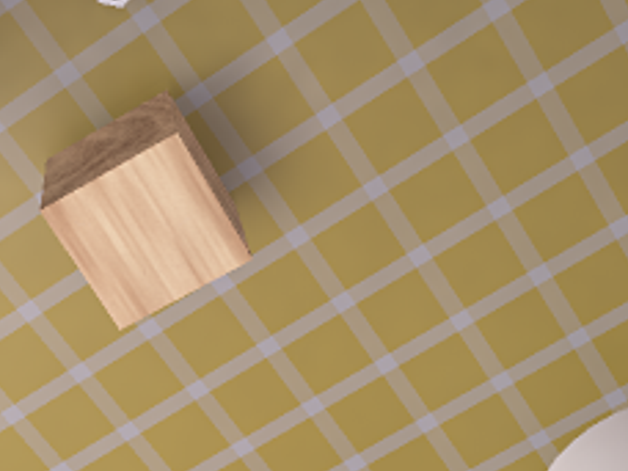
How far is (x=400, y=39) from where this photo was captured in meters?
0.271

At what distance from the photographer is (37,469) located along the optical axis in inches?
11.80

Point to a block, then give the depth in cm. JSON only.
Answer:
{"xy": [141, 210], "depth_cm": 23.9}

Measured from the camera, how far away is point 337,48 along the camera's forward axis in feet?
0.881

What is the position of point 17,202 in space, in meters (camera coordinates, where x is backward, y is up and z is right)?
(-0.268, 0.008, -0.074)

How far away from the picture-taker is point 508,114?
0.283 m

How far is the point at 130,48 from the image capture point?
0.849 ft

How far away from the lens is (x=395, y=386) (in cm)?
30.9

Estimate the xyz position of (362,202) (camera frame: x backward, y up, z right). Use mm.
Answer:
(-285, 8, 11)

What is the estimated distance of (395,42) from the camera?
0.271 metres

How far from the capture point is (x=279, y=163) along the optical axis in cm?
27.7
